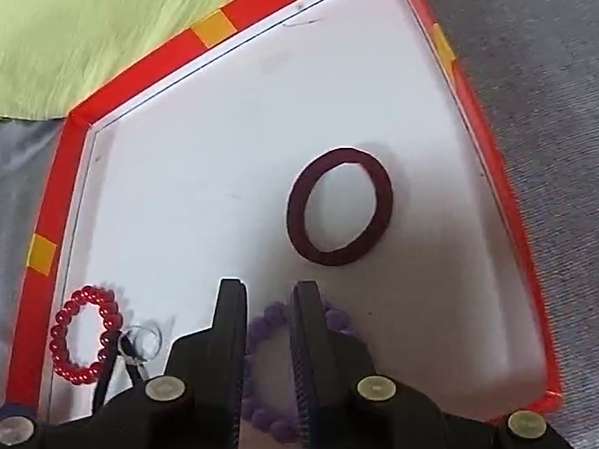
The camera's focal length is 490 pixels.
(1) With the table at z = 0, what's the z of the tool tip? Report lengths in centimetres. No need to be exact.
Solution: 6
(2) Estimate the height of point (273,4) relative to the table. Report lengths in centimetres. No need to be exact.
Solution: 2
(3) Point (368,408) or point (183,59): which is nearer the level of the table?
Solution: point (183,59)
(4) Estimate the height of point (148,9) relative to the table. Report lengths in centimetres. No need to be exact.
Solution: 5
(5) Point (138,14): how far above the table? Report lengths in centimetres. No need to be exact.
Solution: 5
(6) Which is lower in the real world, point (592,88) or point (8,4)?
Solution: point (592,88)
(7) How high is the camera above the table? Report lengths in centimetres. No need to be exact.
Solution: 16
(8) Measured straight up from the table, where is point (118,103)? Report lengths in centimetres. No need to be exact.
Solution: 2
